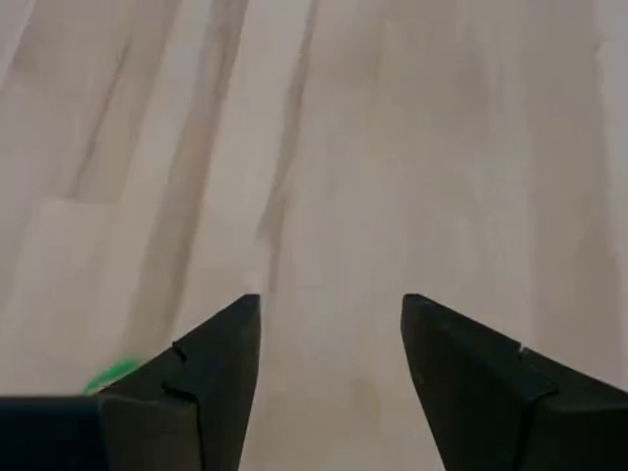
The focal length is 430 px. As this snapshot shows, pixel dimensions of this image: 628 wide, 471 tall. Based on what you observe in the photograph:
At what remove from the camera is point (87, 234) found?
0.225 metres

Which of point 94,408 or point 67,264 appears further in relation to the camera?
point 67,264

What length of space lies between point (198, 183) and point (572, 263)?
8.39 inches

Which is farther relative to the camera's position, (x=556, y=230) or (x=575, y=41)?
(x=575, y=41)

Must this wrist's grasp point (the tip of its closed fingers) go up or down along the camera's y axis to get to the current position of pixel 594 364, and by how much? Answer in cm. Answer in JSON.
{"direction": "down", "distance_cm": 4.7}

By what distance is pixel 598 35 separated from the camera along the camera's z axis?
290 mm

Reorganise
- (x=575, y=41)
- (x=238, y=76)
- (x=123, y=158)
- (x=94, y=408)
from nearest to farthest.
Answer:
(x=94, y=408), (x=123, y=158), (x=238, y=76), (x=575, y=41)

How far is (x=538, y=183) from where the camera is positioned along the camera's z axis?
254mm

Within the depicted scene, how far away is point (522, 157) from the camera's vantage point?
0.847 feet

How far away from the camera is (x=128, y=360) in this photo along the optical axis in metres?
0.207

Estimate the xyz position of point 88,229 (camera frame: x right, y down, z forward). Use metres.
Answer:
(-0.125, -0.003, 0.226)

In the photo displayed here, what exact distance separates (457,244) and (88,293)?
20.1 centimetres

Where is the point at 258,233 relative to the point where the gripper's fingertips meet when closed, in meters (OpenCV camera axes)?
(-0.035, -0.020, 0.123)

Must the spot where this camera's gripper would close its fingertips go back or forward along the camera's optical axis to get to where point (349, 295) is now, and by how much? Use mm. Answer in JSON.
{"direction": "forward", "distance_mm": 117}

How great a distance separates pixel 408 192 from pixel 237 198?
0.098m

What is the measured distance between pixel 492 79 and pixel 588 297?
0.467 ft

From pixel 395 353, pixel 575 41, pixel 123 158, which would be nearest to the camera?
pixel 395 353

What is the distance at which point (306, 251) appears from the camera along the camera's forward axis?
0.760 feet

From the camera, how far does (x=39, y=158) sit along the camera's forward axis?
0.776 ft

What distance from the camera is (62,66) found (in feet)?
0.840

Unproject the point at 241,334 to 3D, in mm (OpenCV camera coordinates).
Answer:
(-14, 19, 82)

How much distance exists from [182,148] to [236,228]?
5.9cm

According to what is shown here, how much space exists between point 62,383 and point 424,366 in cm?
19.0

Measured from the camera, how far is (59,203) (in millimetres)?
229

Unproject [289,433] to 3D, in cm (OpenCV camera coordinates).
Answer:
(-1.2, 9.6, 20.4)

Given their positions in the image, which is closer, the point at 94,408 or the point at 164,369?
the point at 94,408

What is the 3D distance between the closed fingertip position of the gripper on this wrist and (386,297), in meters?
0.123
